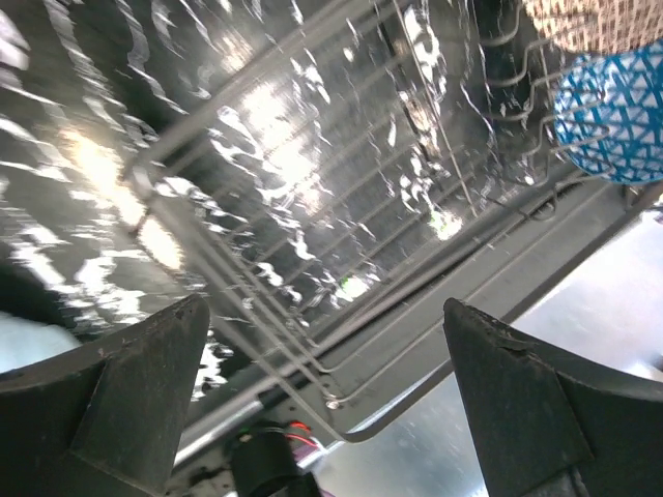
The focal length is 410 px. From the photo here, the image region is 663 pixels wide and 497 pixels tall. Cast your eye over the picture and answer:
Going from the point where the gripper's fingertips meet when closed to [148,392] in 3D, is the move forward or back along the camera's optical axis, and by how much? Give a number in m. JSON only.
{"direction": "back", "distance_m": 0.051}

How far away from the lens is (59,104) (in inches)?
9.32

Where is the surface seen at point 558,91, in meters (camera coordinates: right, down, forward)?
(0.195, -0.139, 0.346)

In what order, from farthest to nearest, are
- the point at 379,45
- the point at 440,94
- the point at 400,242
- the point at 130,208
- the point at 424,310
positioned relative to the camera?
the point at 424,310 > the point at 400,242 > the point at 440,94 > the point at 379,45 > the point at 130,208

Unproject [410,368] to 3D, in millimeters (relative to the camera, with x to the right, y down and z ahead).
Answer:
(88, 131, 456)

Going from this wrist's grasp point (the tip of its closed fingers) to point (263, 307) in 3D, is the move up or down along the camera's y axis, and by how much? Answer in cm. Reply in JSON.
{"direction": "down", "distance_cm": 2.8}

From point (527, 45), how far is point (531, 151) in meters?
0.101

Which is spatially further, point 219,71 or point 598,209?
point 598,209

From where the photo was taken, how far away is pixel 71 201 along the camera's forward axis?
10.23 inches

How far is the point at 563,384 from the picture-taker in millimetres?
76

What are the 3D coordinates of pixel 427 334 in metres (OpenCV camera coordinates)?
(0.104, 0.091, 0.444)

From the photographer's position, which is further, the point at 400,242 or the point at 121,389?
the point at 400,242

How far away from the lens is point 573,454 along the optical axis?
0.073 m

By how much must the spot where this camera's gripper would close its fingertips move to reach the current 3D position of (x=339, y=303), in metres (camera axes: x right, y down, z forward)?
(0.008, 0.030, 0.235)

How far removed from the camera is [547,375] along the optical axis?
3.21 inches

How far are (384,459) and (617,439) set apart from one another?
50.9cm

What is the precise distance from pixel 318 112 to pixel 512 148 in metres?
0.207

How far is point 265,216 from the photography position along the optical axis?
1.044 feet

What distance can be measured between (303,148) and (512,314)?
339mm

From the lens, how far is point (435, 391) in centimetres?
49.7

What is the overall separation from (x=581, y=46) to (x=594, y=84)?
0.048m

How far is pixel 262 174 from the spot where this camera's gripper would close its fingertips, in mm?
180

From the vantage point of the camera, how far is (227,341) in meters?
0.351

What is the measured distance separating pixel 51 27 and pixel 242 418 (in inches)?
13.47

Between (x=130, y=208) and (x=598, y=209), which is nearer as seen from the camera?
(x=130, y=208)

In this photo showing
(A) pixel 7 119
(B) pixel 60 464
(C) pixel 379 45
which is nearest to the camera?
(B) pixel 60 464

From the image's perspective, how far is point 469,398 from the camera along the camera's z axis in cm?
12.3
